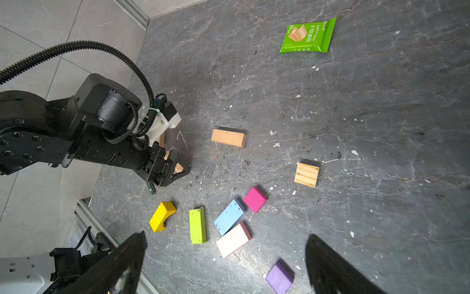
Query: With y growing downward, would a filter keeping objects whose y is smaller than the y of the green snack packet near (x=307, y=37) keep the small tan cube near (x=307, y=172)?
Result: no
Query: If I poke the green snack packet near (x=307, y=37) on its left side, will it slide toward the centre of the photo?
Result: no
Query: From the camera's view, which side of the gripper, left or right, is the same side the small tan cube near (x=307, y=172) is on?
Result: right
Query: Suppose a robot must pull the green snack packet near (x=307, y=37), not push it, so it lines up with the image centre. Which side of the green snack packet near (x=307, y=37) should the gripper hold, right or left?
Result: left
